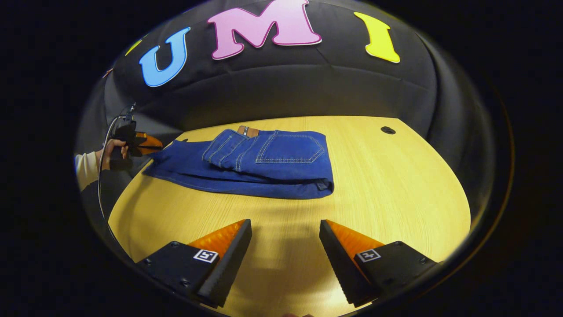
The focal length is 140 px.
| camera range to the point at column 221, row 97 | 467 millimeters |
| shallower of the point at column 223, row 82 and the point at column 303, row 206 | the point at column 303, row 206 |
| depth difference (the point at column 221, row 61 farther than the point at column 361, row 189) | 122 millimeters |
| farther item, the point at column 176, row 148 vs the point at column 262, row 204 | the point at column 176, row 148 |
